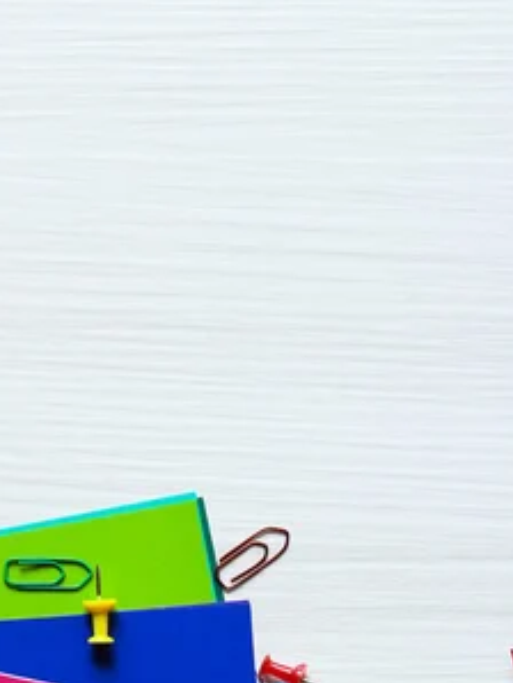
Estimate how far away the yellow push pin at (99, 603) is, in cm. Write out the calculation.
Opposite edges: (98, 566), (98, 648)
Actual size ~ 2.4 cm
Size in the image = 648 - 566 = 82 px
Focal length ~ 2540 px
Depth = focal length * actual size / size in the image = 2540 * 2.4 / 82 = 74.3 cm
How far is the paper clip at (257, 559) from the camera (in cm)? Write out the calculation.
Opposite edges: (216, 583), (289, 530)
Actual size ~ 2.6 cm
Size in the image = sqrt((289 - 216)**2 + (583 - 530)**2) = 90 px
Depth = focal length * actual size / size in the image = 2540 * 2.6 / 90 = 73.4 cm
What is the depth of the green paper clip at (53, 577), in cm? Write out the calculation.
Opposite edges: (2, 575), (94, 575)
Actual size ~ 2.7 cm
Size in the image = 94 - 2 = 92 px
Depth = focal length * actual size / size in the image = 2540 * 2.7 / 92 = 74.5 cm
